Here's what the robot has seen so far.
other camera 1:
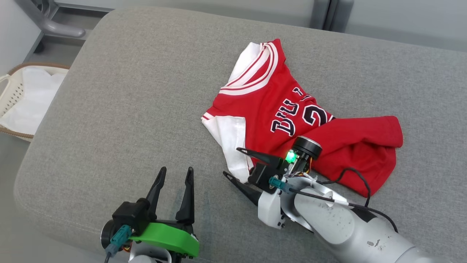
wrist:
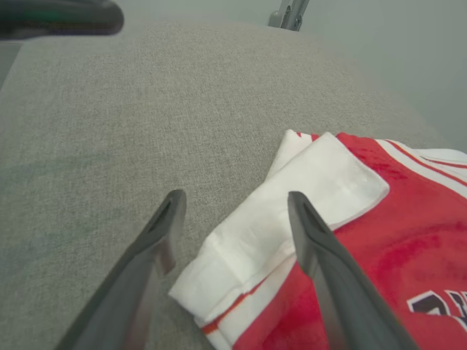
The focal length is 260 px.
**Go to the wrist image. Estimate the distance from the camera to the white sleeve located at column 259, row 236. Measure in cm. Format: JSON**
{"value_cm": 13.0}

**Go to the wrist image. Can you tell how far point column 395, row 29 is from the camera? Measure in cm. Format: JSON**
{"value_cm": 64.6}

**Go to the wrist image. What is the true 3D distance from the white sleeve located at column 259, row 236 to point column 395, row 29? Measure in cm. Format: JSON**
{"value_cm": 75.6}

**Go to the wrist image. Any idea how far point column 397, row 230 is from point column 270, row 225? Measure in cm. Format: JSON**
{"value_cm": 7.4}

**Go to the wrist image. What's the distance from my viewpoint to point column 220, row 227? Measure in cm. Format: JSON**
{"value_cm": 13.9}

